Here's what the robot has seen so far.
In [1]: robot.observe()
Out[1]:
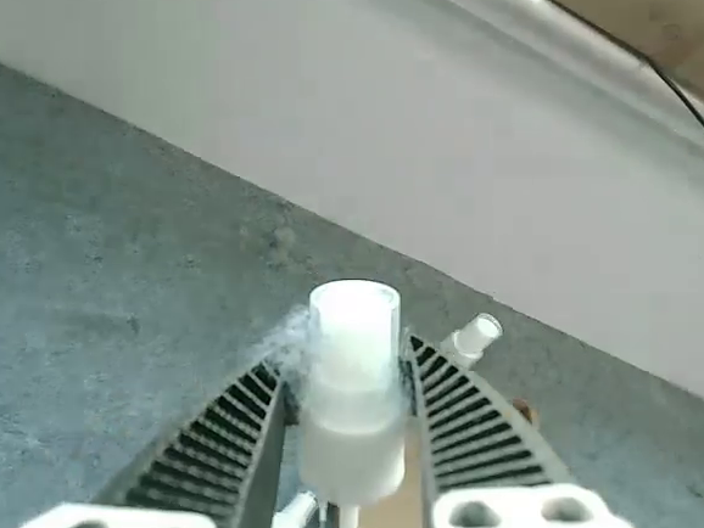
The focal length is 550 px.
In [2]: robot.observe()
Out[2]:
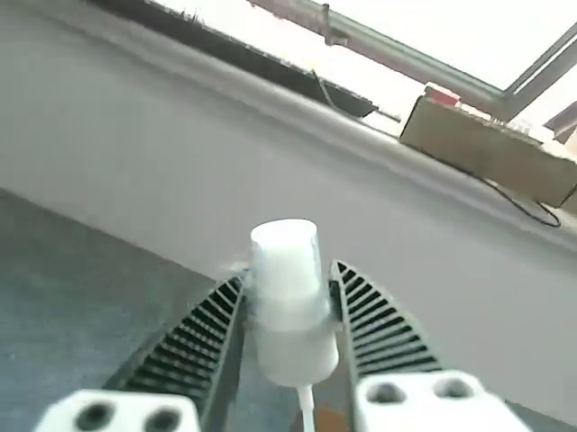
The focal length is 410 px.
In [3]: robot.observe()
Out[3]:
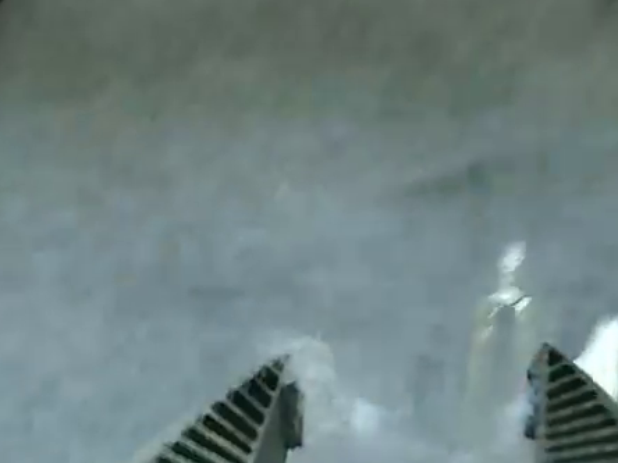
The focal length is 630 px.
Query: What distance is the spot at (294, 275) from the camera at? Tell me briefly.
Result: I'd say 33.0 centimetres.
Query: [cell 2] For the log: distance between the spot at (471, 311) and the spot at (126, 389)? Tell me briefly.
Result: They're about 52.6 centimetres apart.
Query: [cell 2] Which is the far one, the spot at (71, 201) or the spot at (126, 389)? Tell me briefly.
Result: It's the spot at (71, 201).
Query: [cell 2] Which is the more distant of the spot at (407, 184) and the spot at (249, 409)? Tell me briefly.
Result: The spot at (407, 184) is more distant.
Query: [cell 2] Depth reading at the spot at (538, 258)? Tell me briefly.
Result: About 48.3 centimetres.
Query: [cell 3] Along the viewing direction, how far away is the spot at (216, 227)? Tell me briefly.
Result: Close to 35.8 centimetres.
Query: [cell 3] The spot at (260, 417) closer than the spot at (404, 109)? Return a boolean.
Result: true
